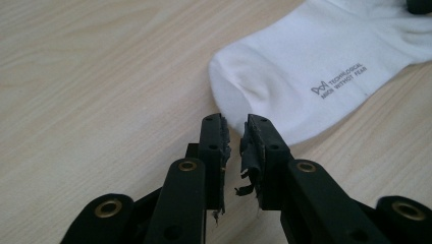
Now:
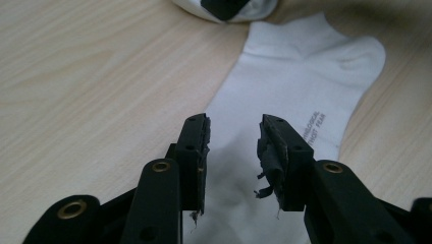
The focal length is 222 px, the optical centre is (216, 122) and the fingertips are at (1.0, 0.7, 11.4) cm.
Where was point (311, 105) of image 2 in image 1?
[357, 56]
